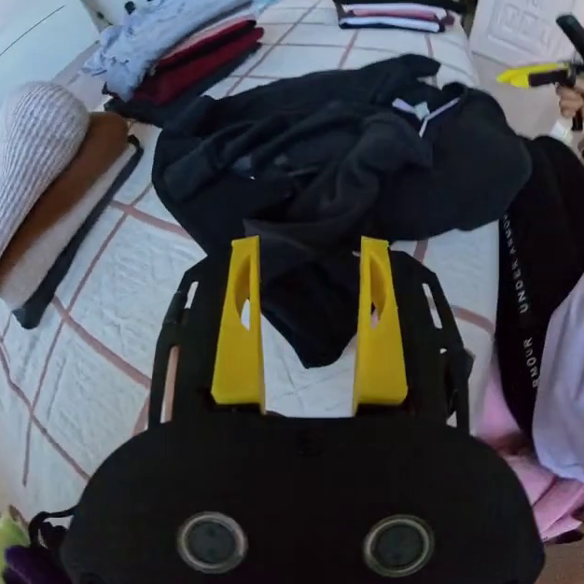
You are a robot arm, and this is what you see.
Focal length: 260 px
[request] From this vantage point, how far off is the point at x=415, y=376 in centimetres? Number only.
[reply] 7.0
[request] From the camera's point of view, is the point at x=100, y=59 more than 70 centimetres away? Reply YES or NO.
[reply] NO
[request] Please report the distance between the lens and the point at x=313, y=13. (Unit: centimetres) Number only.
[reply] 52.4
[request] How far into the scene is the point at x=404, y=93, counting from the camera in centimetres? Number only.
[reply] 31.0
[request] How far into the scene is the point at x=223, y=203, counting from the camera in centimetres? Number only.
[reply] 30.1
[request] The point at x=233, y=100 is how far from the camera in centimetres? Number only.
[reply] 36.8
